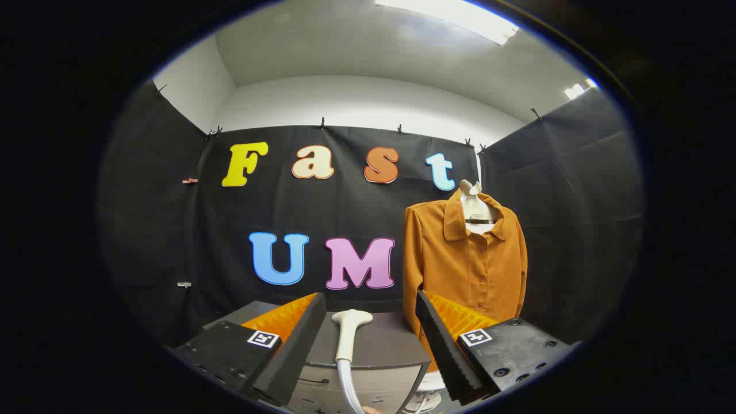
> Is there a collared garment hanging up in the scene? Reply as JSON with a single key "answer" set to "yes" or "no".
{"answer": "yes"}
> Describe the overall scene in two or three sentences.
A two-jawed gripper with orange inner pads faces a grey cabinet, with a white handheld tool and its hose in front of it. An orange-brown collared shirt hangs on the right. Black curtains cover the walls behind, and large colourful letters are attached to the back one.
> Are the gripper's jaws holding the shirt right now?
No, the jaws are open and not holding the shirt.
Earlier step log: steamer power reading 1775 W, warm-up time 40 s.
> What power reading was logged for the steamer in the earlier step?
1775 W
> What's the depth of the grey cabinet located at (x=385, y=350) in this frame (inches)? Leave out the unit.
11.9
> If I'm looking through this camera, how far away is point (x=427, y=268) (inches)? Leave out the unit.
16.7
